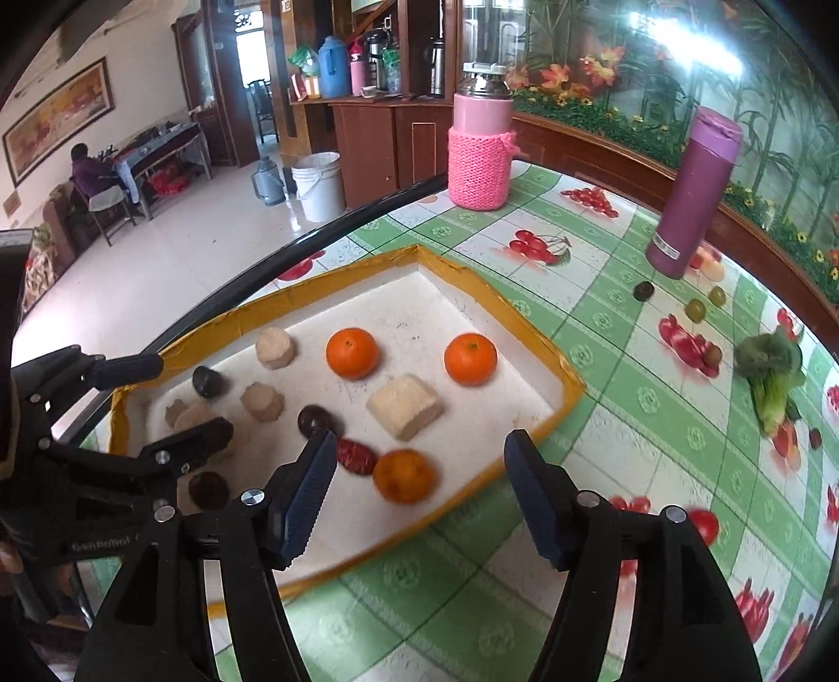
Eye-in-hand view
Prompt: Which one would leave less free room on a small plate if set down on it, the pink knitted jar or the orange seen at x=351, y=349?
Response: the pink knitted jar

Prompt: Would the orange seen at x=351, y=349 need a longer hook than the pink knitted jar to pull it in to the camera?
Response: no

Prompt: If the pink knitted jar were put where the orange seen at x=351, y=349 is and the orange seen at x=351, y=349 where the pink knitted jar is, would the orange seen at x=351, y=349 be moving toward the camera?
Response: no

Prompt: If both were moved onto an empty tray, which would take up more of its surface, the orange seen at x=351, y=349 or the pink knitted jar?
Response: the pink knitted jar

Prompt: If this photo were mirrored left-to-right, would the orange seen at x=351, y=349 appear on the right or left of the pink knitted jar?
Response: right

